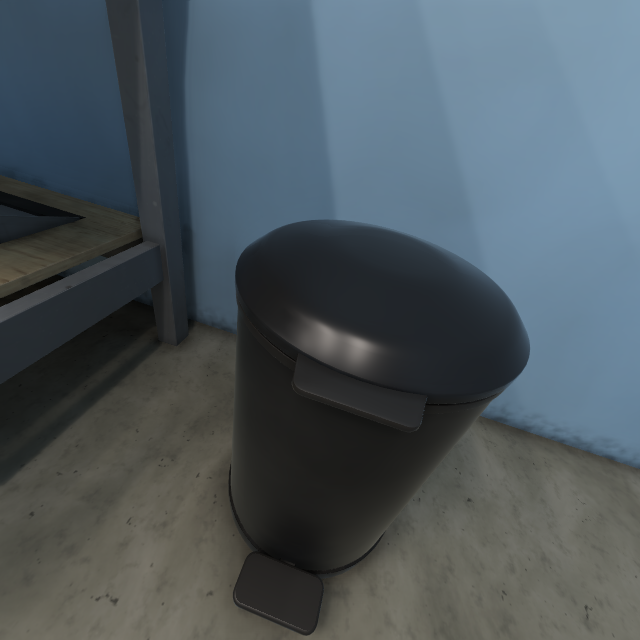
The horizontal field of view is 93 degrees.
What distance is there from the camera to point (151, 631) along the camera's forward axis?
319 mm

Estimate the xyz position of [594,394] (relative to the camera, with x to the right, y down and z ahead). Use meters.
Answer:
(0.503, 0.136, 0.557)

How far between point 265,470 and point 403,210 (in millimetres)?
406

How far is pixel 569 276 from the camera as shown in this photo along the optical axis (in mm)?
462

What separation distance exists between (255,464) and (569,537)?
21.19 inches

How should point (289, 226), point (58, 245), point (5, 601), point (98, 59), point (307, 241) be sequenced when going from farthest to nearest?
point (98, 59), point (58, 245), point (5, 601), point (289, 226), point (307, 241)

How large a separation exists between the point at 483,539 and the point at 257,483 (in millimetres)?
382

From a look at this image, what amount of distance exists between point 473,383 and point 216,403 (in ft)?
1.573

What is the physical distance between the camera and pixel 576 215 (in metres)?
0.418

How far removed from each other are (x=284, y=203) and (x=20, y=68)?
1.613ft

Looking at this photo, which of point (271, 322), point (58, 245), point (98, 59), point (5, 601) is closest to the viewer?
point (271, 322)

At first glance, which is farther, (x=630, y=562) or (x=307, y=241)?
(x=630, y=562)

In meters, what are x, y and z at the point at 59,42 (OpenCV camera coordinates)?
(-0.402, -0.428, 0.469)

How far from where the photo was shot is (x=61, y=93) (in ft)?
1.676

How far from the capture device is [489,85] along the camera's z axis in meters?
0.371

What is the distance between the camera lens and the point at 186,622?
0.329m

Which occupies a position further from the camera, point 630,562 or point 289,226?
point 630,562

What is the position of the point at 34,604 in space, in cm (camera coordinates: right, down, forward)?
(-29.9, 29.8, 31.8)

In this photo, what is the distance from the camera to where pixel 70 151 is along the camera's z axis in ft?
1.853

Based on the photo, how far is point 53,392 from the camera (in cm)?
50.9

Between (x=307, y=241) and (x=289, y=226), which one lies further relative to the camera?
(x=289, y=226)

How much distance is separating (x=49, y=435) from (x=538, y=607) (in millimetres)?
723

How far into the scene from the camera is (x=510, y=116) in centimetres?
38.1
